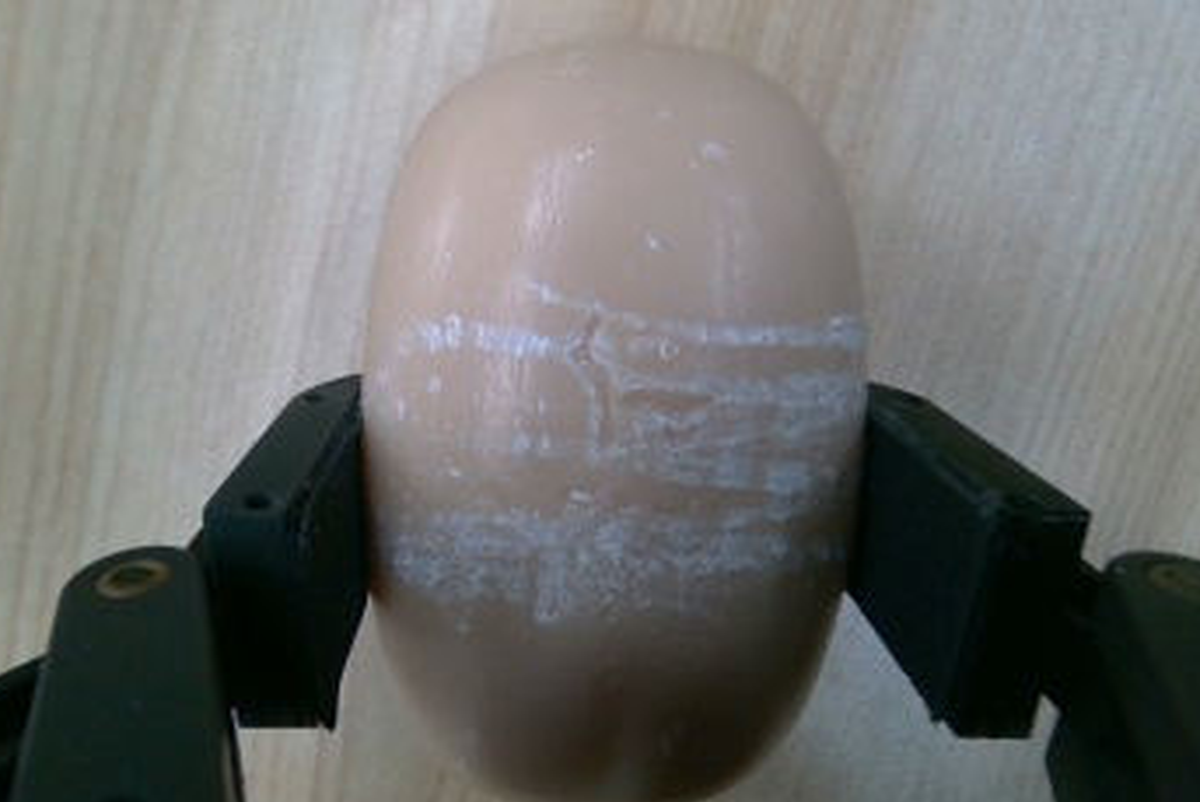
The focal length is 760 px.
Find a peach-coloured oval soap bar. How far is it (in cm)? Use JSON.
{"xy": [613, 341], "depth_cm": 6.9}
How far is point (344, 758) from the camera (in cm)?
12.3
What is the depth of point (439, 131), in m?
0.079
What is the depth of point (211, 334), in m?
0.113
